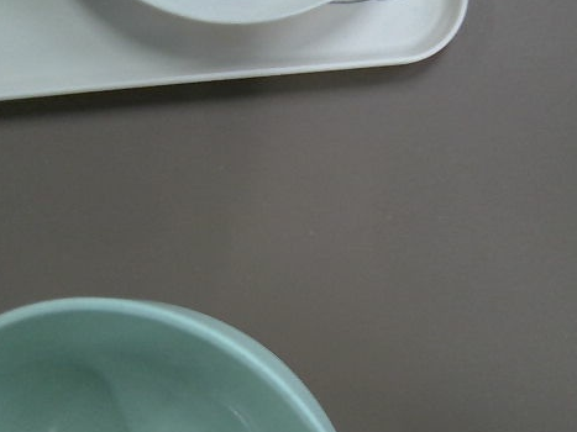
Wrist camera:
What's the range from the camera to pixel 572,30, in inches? 12 inches
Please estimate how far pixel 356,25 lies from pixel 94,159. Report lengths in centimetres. 15 centimetres
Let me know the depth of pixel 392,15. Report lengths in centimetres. 30 centimetres
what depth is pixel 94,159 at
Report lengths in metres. 0.31 metres
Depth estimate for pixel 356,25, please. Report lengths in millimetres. 298 millimetres
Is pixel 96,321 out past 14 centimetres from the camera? yep
